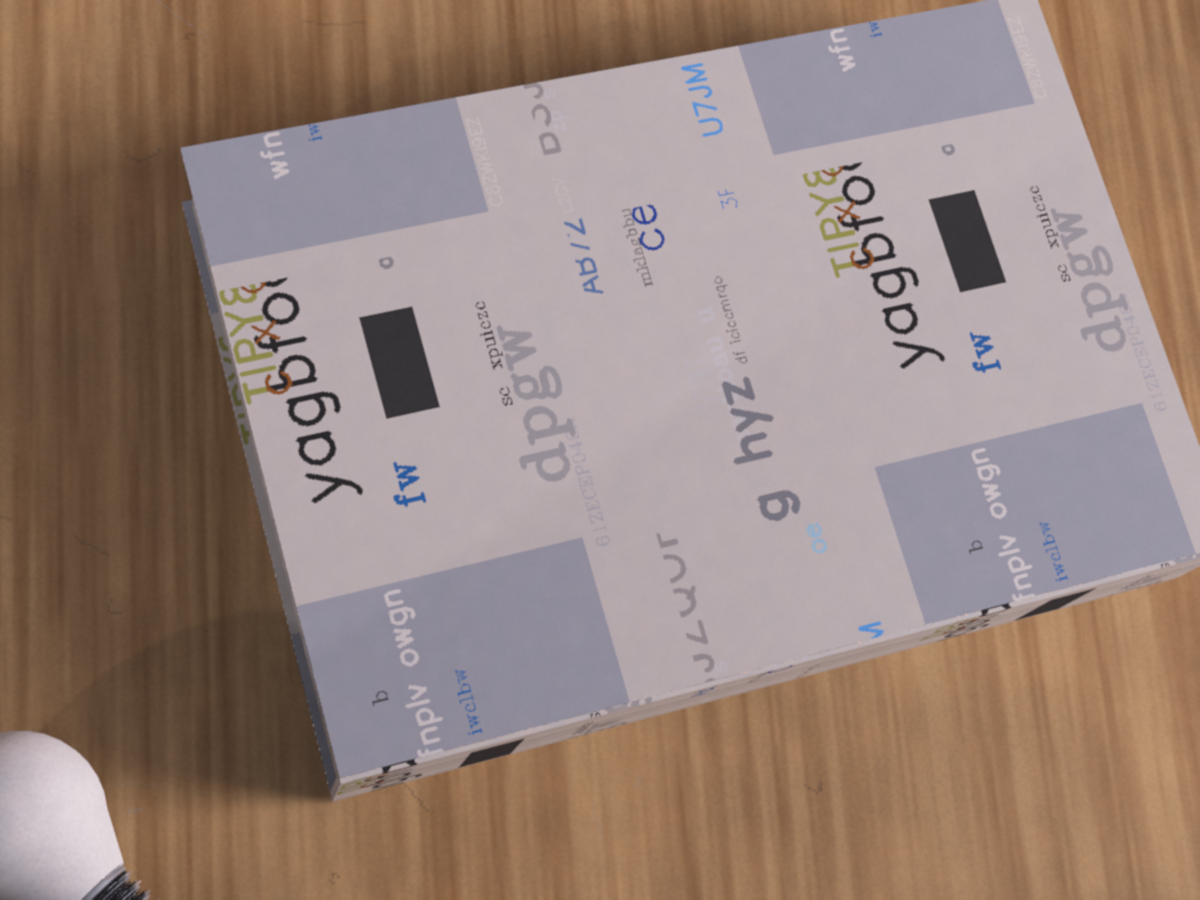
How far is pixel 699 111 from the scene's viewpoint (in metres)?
0.464

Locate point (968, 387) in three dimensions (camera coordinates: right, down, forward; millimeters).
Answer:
(81, -14, 456)

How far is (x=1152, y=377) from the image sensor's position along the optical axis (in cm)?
46.5

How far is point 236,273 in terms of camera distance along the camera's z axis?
433 mm

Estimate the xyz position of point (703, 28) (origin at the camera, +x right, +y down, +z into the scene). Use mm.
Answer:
(25, -102, 504)

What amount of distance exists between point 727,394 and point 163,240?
130 mm

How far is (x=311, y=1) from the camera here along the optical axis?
0.487 m

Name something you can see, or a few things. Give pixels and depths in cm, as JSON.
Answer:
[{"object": "book", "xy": [684, 381], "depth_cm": 44.5}]

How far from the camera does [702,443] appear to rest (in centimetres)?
44.1

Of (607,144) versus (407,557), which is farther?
(607,144)

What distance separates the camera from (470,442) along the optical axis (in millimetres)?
432

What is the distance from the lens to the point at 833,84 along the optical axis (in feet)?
1.547

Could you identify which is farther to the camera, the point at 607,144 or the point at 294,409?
the point at 607,144

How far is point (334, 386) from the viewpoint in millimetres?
430

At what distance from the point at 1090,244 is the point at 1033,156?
0.024m

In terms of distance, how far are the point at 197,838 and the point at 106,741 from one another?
0.028m

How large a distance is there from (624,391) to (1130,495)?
0.374 feet
